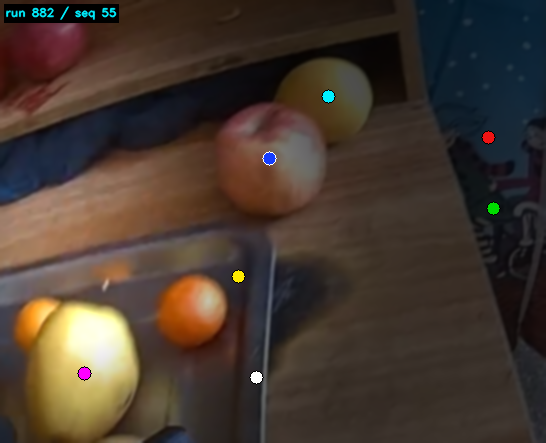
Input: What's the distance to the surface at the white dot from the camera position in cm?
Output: ~25 centimetres
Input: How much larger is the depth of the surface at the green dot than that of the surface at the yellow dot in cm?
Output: ~28 centimetres
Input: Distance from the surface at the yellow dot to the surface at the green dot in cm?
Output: ~38 centimetres
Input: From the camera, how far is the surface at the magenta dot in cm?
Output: ~24 centimetres
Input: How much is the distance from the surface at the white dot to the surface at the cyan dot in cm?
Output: ~18 centimetres
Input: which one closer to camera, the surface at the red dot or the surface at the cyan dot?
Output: The surface at the cyan dot
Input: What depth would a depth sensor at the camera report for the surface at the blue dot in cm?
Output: ~31 centimetres
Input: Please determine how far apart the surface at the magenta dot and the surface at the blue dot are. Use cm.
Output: ~14 centimetres
